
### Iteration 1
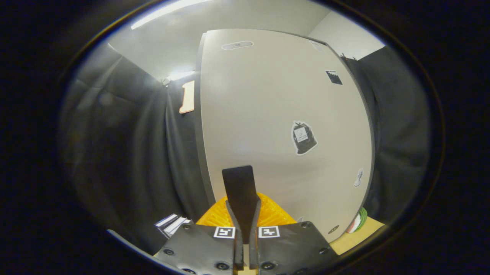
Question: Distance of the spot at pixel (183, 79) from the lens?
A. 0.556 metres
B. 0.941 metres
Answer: B. 0.941 metres

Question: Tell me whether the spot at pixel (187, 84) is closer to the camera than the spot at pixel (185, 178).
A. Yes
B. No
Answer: B. No

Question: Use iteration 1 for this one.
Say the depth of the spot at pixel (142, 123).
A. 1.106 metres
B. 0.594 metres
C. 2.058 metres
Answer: B. 0.594 metres


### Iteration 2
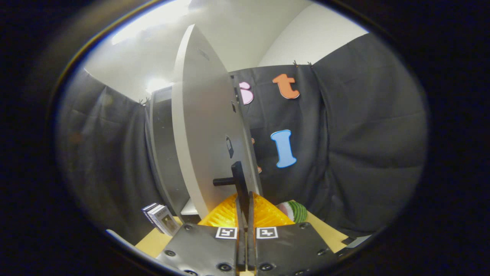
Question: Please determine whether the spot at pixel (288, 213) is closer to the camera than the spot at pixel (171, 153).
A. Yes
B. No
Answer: B. No

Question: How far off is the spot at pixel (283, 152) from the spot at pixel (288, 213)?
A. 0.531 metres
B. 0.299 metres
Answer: A. 0.531 metres

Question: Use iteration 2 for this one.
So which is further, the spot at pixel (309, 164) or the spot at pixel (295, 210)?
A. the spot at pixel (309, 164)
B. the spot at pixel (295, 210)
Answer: A. the spot at pixel (309, 164)

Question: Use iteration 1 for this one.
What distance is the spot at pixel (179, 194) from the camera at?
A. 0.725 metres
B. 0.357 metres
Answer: A. 0.725 metres

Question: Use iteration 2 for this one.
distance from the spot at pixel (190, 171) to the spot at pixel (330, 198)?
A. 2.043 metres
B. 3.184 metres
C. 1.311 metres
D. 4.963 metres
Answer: C. 1.311 metres

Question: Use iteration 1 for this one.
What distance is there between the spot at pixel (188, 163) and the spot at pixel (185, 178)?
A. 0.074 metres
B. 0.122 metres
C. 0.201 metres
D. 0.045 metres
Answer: B. 0.122 metres

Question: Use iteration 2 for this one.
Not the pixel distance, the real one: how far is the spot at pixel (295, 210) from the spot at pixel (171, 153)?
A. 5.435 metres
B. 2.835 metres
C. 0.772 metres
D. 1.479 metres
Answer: C. 0.772 metres

